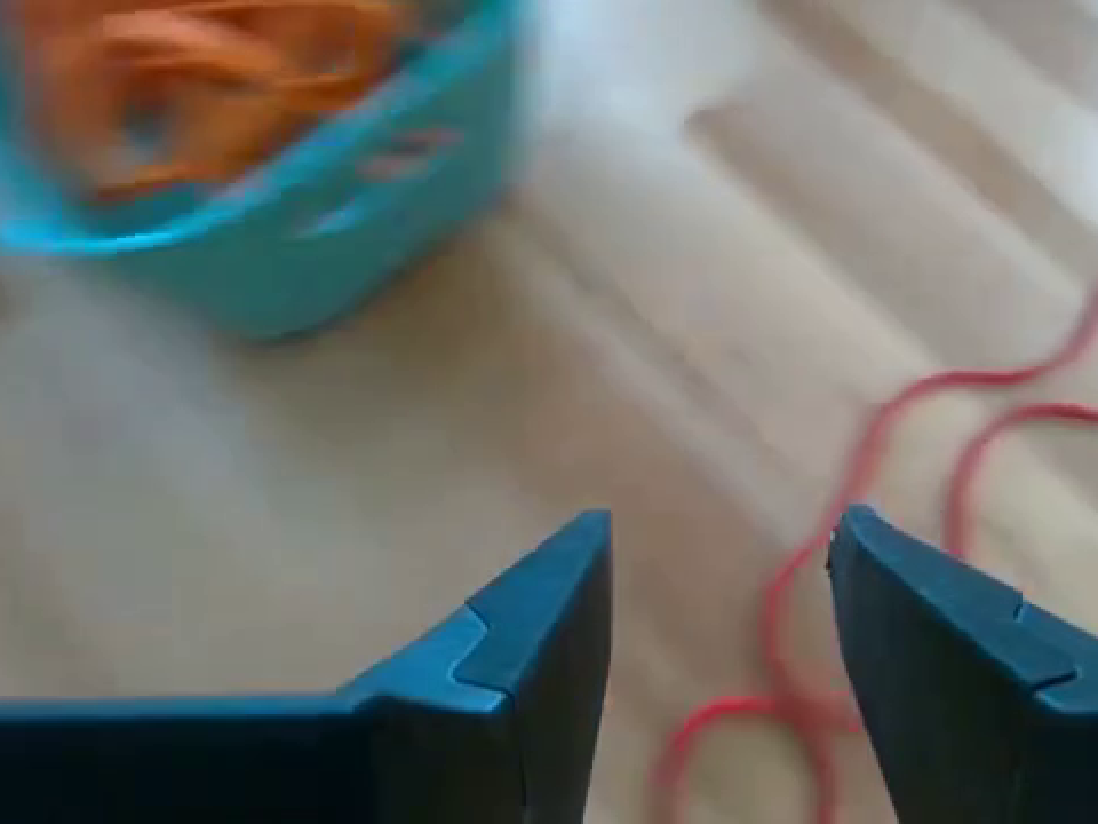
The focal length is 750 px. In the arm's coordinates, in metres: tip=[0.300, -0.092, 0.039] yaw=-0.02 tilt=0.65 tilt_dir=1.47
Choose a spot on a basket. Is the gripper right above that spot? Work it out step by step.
Basket: at (273, 252)
Going straight down, the gripper lands at: (697, 569)
Offset right in the image ≈ -0.073 m
Offset up in the image ≈ 0.045 m
Image right, in the arm's axes = (cos(yaw), sin(yaw)) = (cos(-0.02), sin(-0.02)) = (1.000, -0.020)
Image up, in the arm's axes = (-sin(yaw), cos(yaw)) = (0.020, 1.000)
Move = offset right × image right + offset up × image up = -0.073 × (1.000, -0.020) + 0.045 × (0.020, 1.000) = (-0.072, 0.046) m
Goal = tip + move = (0.300, -0.092) + (-0.072, 0.046) = (0.228, -0.046) m
Length of the move = √((-0.072)² + 0.046²) = 0.085 m
Lined up (within 0.02 m)? 0.085 ≥ 0.02, so no
